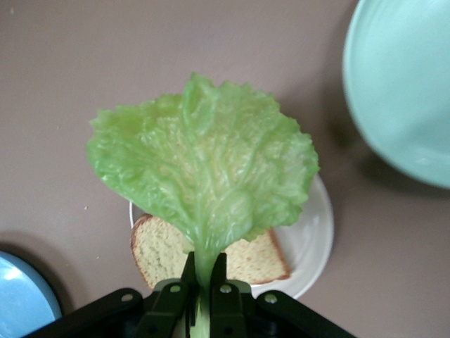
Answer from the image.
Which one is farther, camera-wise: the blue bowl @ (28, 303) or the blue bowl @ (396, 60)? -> blue bowl @ (28, 303)
